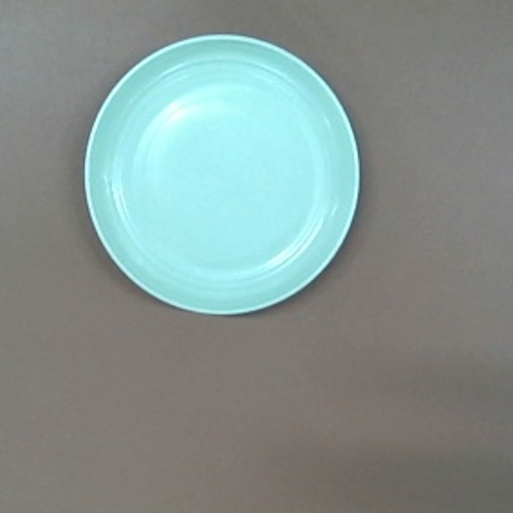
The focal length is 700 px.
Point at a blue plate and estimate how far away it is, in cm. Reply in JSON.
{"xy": [221, 150], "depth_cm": 52.0}
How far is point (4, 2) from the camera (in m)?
0.508
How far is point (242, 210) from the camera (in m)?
0.529
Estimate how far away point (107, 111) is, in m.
0.498
